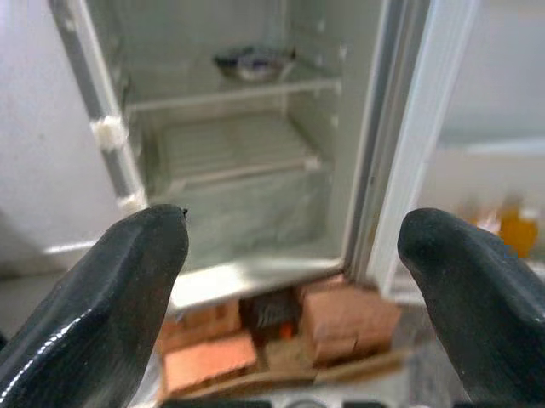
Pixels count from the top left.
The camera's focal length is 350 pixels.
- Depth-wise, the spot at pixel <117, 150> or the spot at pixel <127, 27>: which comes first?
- the spot at pixel <117, 150>
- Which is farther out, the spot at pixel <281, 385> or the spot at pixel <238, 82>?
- the spot at pixel <281, 385>
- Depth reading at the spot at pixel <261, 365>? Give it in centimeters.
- ~90.4 centimeters
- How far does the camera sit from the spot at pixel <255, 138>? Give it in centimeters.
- ~81.3 centimeters
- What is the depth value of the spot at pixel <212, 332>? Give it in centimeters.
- ~87.7 centimeters
